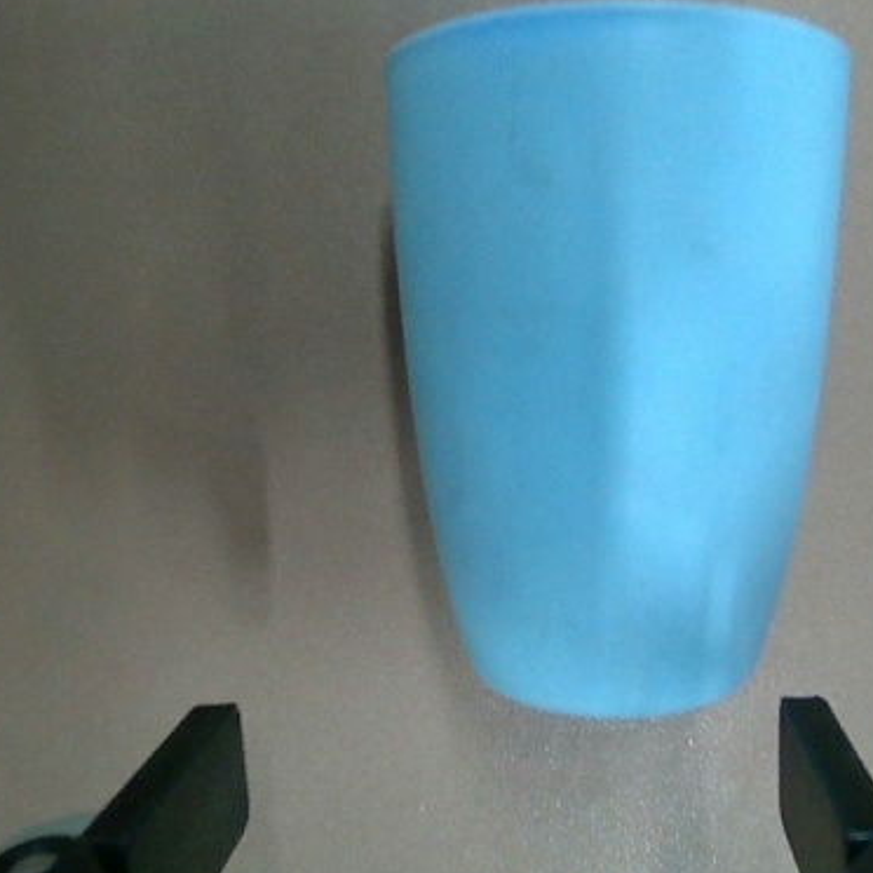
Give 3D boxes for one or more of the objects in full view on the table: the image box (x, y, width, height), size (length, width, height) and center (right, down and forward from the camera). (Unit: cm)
blue plastic cup: [387, 0, 463, 718]; [12.1, 8.6, 7.0]; [3.9, -1.7, 15.6] cm

